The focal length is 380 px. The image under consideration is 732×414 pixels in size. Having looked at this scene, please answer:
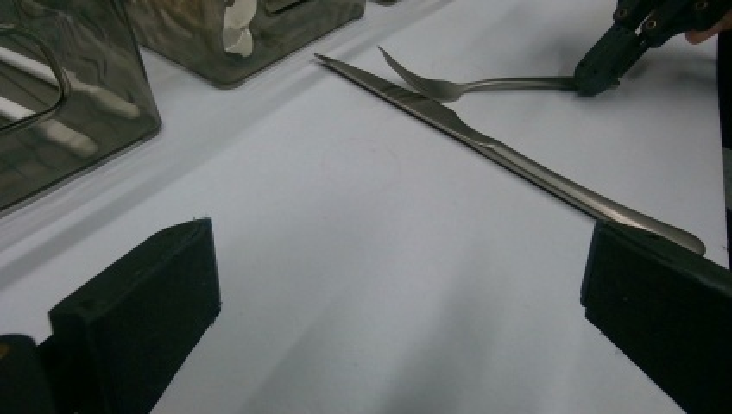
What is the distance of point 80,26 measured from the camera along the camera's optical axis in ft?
0.439

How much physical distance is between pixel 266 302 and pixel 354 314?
3.3cm

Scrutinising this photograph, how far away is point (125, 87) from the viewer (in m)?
0.158

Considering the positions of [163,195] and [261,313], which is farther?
[163,195]

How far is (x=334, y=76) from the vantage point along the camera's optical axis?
0.237m

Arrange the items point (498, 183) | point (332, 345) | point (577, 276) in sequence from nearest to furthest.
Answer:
1. point (332, 345)
2. point (577, 276)
3. point (498, 183)

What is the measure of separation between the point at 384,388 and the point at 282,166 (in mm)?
110

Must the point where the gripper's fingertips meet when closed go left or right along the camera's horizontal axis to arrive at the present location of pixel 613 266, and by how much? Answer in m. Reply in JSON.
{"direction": "right", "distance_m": 0.039}

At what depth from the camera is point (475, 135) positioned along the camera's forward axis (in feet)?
0.688

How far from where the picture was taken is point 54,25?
12.7 centimetres

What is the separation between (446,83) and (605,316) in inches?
7.80

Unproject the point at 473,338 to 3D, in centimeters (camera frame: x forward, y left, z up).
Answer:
(13.8, -4.0, -4.9)

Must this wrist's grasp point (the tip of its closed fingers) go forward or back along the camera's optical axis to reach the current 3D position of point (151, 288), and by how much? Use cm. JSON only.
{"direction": "back", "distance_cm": 5.1}

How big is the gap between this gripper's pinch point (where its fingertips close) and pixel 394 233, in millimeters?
51

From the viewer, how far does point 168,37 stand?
20.9 cm

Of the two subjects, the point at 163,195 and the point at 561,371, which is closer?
the point at 561,371

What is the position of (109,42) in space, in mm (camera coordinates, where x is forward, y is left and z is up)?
(144, 100, 64)

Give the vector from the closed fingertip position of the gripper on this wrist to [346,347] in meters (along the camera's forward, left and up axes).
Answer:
(0.017, 0.017, -0.042)

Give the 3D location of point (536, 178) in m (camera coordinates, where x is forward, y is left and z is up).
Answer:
(0.194, -0.088, 0.015)

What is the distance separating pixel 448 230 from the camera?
0.557 feet

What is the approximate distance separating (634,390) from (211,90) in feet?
0.790

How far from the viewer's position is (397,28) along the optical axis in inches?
11.49

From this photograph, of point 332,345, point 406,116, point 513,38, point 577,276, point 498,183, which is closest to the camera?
point 332,345

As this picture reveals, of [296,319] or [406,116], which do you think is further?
[406,116]

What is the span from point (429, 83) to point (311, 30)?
3.39 inches

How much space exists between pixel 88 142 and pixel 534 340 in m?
0.198

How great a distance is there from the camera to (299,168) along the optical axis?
183mm
